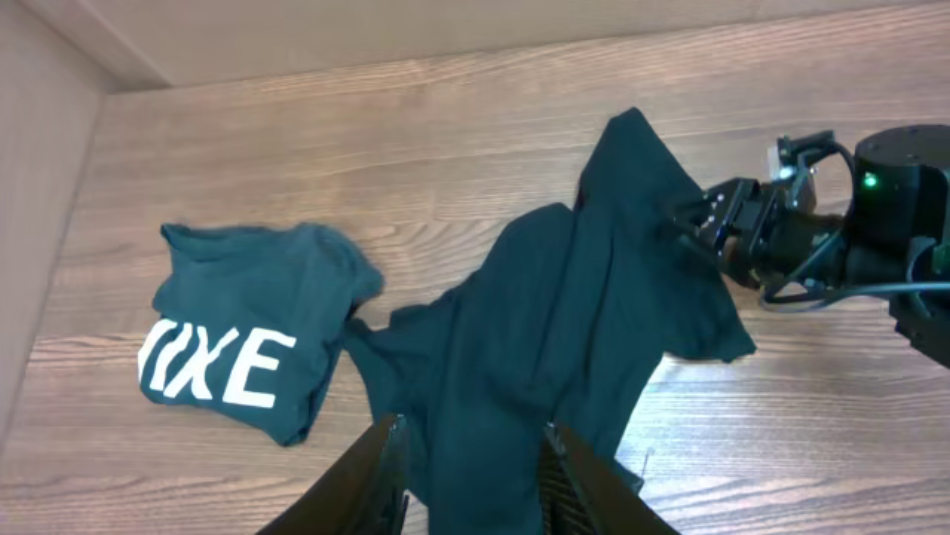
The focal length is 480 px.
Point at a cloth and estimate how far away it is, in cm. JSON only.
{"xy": [259, 294], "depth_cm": 53.3}
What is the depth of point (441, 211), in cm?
58.8
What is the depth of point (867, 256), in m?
0.350
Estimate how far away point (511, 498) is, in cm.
45.8
